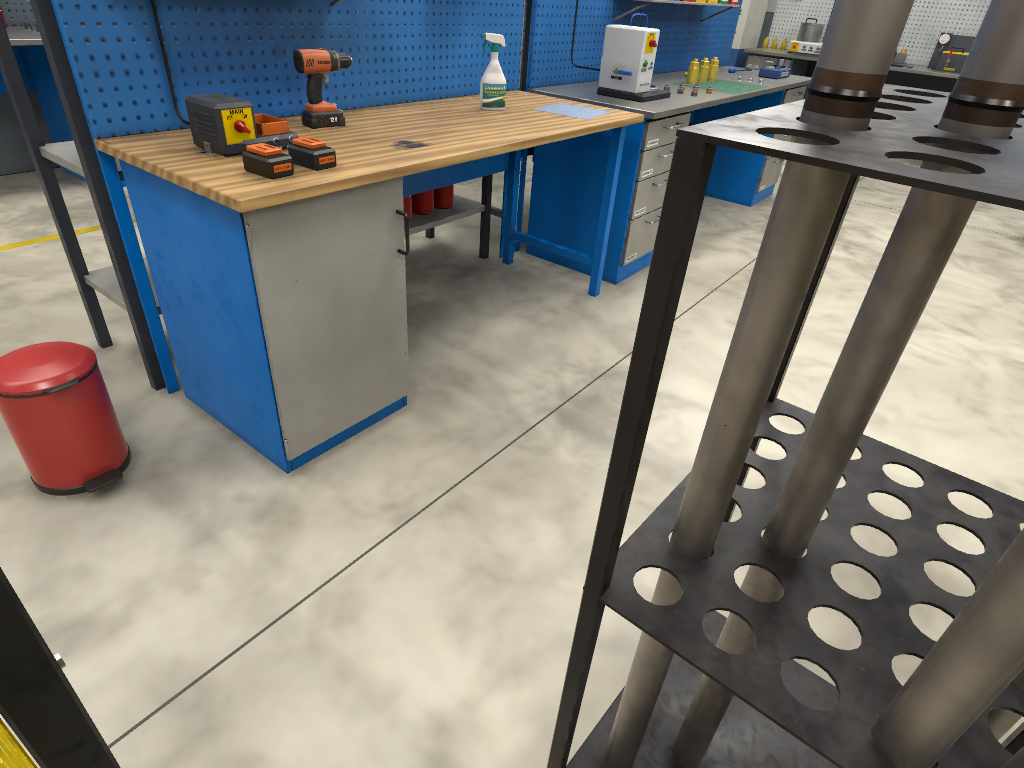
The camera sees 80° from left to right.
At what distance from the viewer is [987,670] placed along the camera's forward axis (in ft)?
1.615

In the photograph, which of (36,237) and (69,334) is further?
(36,237)

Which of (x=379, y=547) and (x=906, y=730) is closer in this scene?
(x=906, y=730)

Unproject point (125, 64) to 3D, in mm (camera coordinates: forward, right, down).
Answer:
(1648, -1051, -869)

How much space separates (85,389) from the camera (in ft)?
5.343

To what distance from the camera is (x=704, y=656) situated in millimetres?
666

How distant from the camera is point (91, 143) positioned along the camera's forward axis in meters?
1.716

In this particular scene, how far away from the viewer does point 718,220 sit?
13.979 feet

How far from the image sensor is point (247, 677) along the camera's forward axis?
4.331ft

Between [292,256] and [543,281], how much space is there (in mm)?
1807

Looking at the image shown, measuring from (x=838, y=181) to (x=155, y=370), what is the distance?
2.221 m

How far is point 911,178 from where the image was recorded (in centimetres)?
36.6

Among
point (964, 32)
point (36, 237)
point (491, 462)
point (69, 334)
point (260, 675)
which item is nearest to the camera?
point (260, 675)

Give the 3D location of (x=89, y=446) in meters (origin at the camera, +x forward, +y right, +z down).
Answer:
(1.686, -1.175, 0.174)

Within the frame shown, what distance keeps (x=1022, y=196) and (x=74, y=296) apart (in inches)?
128.44

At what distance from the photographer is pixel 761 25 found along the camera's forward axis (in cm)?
694.5

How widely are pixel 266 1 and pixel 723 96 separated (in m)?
2.386

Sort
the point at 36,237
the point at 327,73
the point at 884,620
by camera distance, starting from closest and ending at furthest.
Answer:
1. the point at 884,620
2. the point at 327,73
3. the point at 36,237

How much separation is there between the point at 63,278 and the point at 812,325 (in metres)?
3.578

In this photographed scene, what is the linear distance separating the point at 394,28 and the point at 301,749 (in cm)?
231.5

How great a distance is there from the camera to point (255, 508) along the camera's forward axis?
1.729m

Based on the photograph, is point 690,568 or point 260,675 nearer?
point 690,568

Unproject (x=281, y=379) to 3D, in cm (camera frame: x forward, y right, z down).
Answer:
(166.8, -63.4, -1.2)
